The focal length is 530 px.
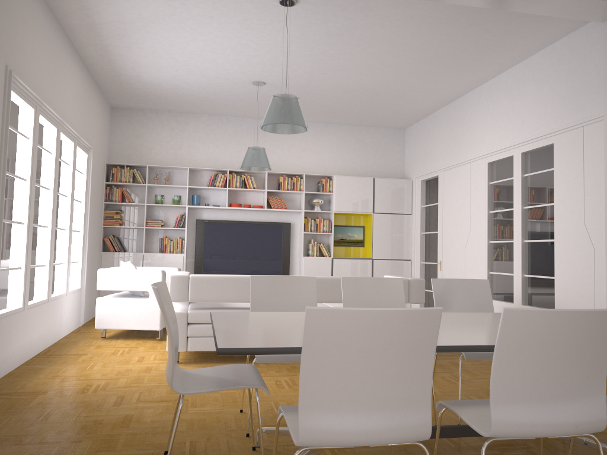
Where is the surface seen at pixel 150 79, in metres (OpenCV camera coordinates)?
(-2.19, -1.96, 7.51)

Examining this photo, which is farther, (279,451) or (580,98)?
(580,98)

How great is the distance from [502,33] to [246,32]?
277cm

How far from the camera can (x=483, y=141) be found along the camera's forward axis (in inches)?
286

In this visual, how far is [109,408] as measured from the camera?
359cm

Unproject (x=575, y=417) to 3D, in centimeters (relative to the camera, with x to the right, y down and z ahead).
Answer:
(99, 73, 191)

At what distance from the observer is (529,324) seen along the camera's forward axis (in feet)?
6.01

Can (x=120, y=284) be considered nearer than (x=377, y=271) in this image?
Yes

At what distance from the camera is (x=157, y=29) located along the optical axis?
227 inches

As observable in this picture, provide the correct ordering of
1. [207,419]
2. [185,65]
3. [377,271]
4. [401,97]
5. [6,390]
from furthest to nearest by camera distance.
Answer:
1. [377,271]
2. [401,97]
3. [185,65]
4. [6,390]
5. [207,419]

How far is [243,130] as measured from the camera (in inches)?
373

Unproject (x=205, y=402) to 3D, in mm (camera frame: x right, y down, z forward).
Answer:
(-707, 1342, 3790)

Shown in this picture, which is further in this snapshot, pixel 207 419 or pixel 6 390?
pixel 6 390

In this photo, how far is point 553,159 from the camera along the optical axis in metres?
5.88

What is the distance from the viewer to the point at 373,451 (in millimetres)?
2938

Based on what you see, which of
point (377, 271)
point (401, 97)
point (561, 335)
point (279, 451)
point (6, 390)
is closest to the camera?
point (561, 335)

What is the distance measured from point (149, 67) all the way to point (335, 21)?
2851 millimetres

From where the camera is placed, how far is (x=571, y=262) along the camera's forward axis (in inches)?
215

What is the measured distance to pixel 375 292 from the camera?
3.85 meters

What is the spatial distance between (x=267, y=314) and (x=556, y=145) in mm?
4193

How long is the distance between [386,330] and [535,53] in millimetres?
5585

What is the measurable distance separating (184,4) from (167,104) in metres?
3.79

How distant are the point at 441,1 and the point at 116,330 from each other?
552 cm
